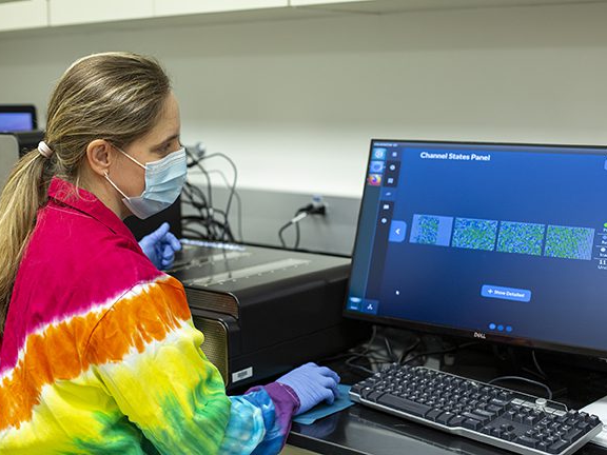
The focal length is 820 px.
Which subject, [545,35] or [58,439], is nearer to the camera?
[58,439]

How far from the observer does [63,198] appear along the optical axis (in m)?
1.09

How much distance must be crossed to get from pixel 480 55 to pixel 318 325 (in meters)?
0.69

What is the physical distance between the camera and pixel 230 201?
213 centimetres

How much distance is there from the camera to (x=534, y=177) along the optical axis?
1318 mm

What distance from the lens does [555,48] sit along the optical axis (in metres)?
1.61

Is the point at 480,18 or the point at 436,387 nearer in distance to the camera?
the point at 436,387

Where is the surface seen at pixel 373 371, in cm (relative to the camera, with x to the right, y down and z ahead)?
(12, 25, 141)

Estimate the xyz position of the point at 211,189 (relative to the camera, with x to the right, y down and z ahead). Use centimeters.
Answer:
(-25, -10, 217)

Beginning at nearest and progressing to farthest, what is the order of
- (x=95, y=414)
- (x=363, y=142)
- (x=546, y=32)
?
(x=95, y=414) → (x=546, y=32) → (x=363, y=142)

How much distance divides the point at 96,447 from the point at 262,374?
1.14 ft

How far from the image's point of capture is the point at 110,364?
0.98 meters

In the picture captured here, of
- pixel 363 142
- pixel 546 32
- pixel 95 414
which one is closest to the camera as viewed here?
pixel 95 414

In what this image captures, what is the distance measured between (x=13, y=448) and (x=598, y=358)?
85cm

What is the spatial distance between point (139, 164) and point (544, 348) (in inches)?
26.4

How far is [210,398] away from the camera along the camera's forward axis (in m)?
1.03

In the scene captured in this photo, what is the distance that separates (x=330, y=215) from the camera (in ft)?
6.28

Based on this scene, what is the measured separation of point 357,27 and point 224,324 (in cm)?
90

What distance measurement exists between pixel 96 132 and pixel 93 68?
0.29 ft

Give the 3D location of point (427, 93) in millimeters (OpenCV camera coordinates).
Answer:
(273, -297, 1796)

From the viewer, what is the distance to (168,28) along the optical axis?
2266 mm

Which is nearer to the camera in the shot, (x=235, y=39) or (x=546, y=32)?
(x=546, y=32)

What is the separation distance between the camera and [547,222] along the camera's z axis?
129cm
